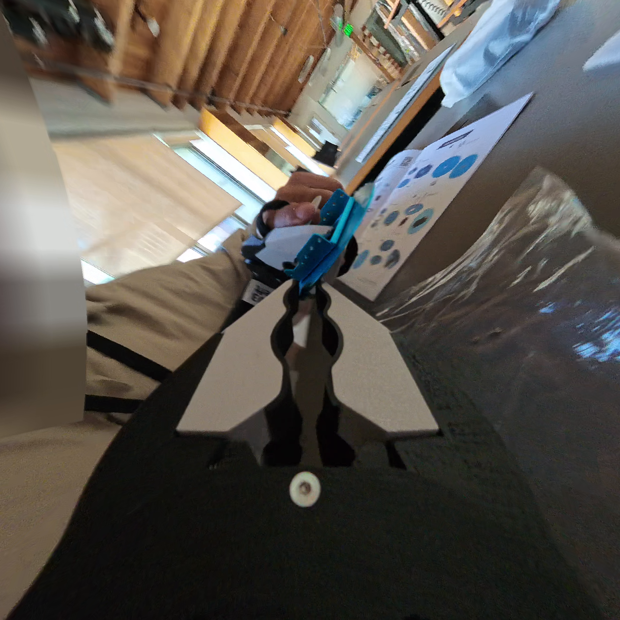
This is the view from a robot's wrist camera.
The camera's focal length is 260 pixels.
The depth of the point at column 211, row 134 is 14.1 feet.
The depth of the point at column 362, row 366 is 0.3 feet.
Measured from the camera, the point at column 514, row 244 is 0.6 feet away.
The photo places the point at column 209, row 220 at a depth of 9.6 feet.
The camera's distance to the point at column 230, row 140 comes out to 14.1 feet.
